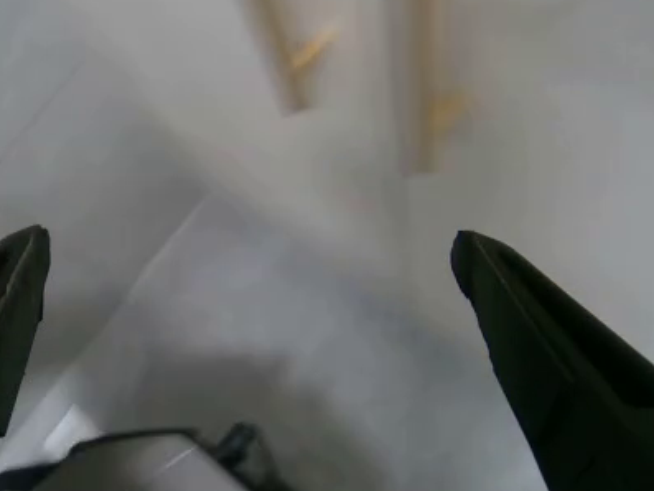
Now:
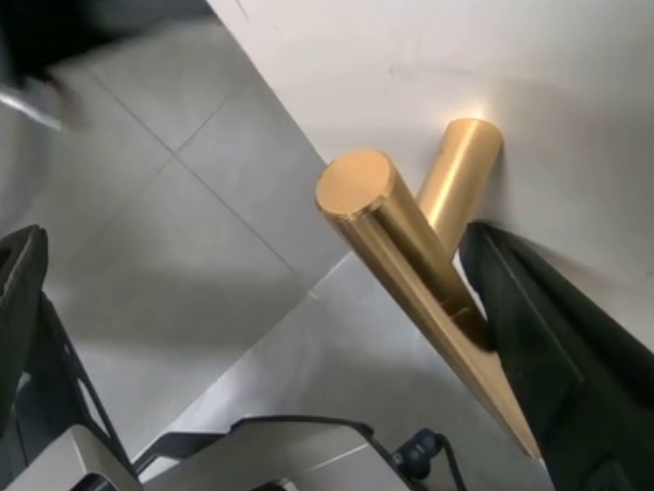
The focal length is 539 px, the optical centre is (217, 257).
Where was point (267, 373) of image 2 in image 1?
[94, 382]
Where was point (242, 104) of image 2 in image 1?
[38, 140]
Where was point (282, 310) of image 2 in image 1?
[103, 320]
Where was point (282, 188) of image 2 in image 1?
[88, 212]
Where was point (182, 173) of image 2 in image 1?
out of view
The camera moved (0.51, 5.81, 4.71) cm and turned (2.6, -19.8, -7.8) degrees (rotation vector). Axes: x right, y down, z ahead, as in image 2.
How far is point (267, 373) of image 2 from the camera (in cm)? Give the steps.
Same point in image 1: (94, 382)
Lens distortion: small
With the camera's turn undone = (94, 382) rotated by (-2.6, 19.8, 7.8) degrees = (264, 400)
Disparity in y = 400 − 373 = 27 px
Pixels from centre = 400 − 257 = 143 px
Depth = (focal length × move down − pixels from centre × move ahead) / disparity = (539 × 5.81 − 143 × 4.71) / 27 = (3131.59 − 673.53) / 27 = 2458.06 / 27 = 91.0 cm
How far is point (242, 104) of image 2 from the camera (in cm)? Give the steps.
Same point in image 1: (38, 140)
Lens distortion: small
With the camera's turn undone = (38, 140) rotated by (-2.6, 19.8, 7.8) degrees = (245, 161)
Disparity in y = 161 − 104 = 57 px
Pixels from centre = 161 − 257 = -96 px
Depth = (focal length × move down − pixels from centre × move ahead) / disparity = (539 × 5.81 − (-96) × 4.71) / 57 = (3131.59 − (-452.16)) / 57 = 3583.75 / 57 = 62.9 cm
